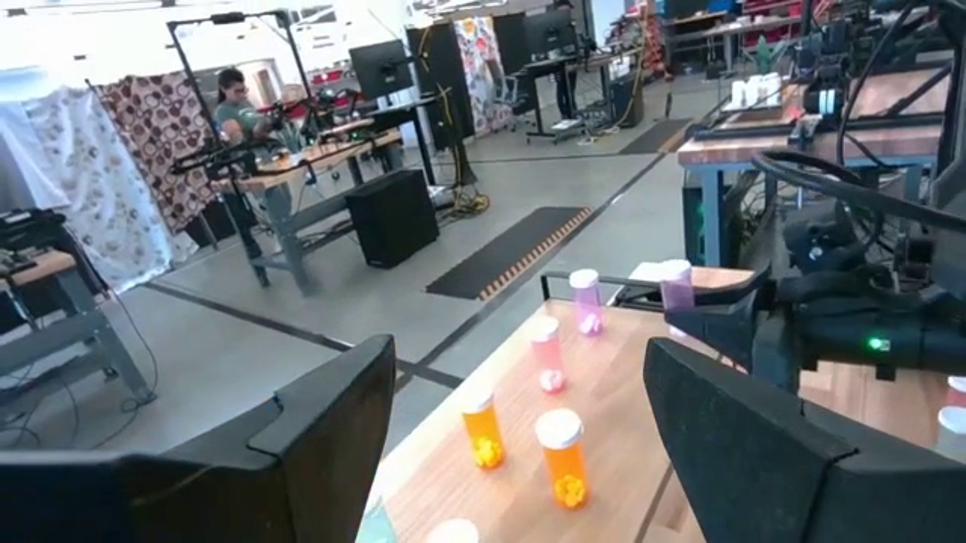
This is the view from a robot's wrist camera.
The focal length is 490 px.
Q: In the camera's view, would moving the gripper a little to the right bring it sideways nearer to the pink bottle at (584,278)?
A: yes
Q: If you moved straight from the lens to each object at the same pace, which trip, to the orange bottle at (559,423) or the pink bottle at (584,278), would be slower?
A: the pink bottle
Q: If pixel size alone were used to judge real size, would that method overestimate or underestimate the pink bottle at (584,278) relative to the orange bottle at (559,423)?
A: underestimate
